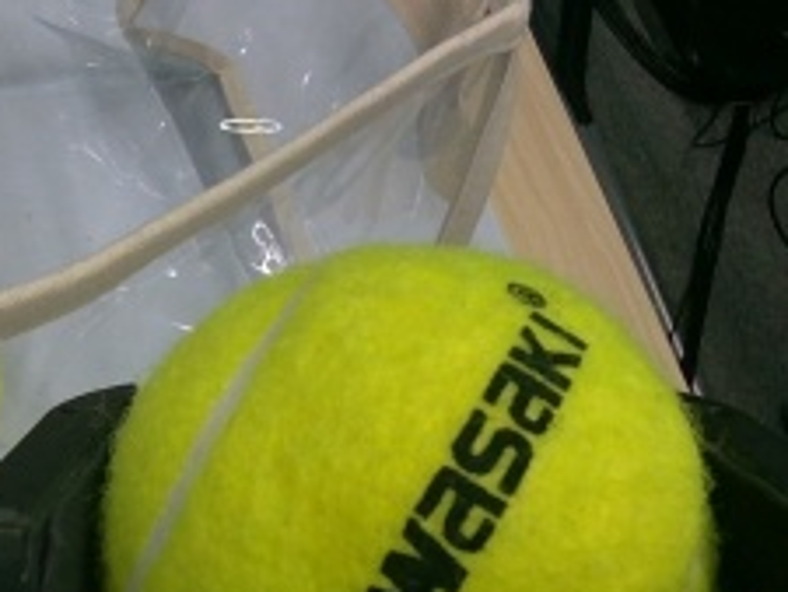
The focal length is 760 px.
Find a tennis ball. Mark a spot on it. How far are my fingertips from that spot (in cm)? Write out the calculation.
Where the fingertips would meet: pixel (384, 436), depth ≈ 11.2 cm
Tennis ball: pixel (411, 523), depth ≈ 6.4 cm
Forward = object depth - fingertip depth = 6.4 - 11.2 = -4.8 cm
Right of the fingertips ≈ -0.2 cm
Down from the fingertips ≈ 0.5 cm
Straight-line distance = √(forward² + right² + down²) = √((-4.8)² + (-0.2)² + 0.5²) = 4.8 cm
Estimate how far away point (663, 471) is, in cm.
6.9
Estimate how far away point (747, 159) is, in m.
1.456
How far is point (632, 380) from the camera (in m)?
0.073
